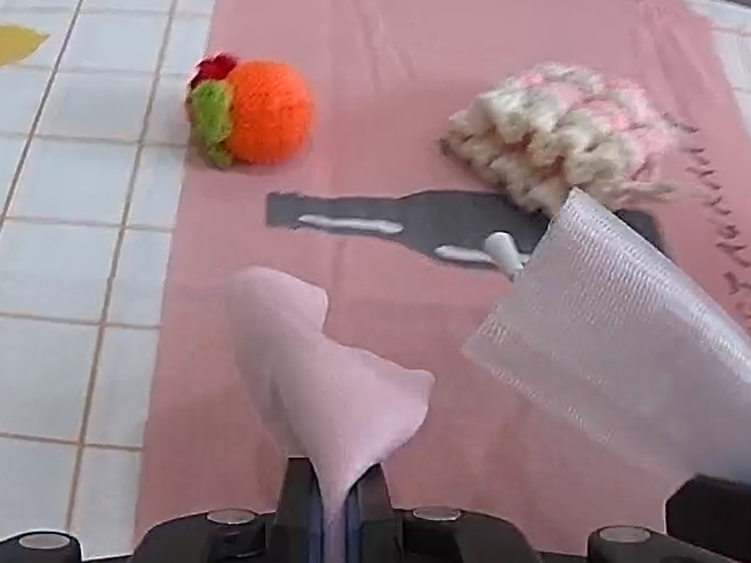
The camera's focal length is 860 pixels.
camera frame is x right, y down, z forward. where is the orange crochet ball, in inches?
(-1.1, -2.6, 13.2)

